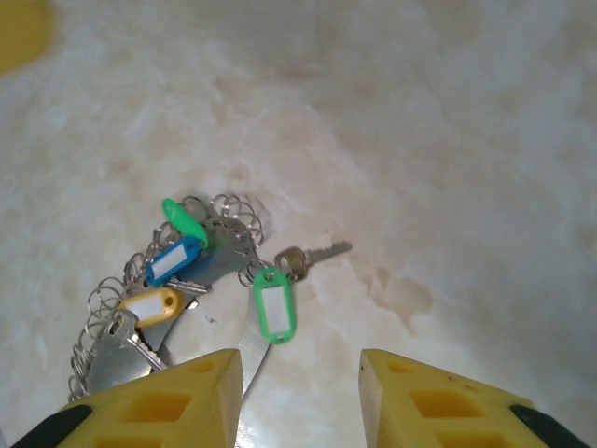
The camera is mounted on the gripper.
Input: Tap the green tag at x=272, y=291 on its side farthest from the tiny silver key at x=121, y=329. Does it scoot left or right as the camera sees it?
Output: left
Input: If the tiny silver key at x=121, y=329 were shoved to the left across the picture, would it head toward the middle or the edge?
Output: the edge
